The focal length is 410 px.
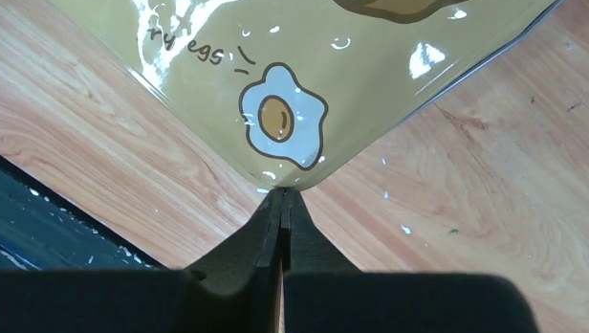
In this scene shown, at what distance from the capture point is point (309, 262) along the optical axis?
0.272 ft

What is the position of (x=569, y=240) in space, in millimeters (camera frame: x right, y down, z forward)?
(148, 40, 220)

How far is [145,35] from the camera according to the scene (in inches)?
5.13

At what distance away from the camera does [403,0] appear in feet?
0.360

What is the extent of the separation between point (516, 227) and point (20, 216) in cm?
31.2

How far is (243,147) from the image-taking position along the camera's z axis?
143 mm

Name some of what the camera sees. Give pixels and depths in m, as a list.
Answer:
- bag (331,13): 0.115 m

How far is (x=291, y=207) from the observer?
12.2cm

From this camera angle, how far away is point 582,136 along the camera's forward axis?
18.9 centimetres

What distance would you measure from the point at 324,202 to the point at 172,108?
116mm

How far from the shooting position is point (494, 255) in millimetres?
233

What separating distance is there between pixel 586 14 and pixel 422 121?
0.259 ft

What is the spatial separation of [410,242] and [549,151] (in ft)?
0.286

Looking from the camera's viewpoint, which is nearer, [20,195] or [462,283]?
[462,283]

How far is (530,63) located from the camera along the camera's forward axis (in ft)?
0.576

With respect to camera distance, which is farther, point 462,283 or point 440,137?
point 440,137

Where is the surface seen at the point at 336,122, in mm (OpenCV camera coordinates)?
(13, -14, 131)

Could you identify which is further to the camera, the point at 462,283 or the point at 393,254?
the point at 393,254
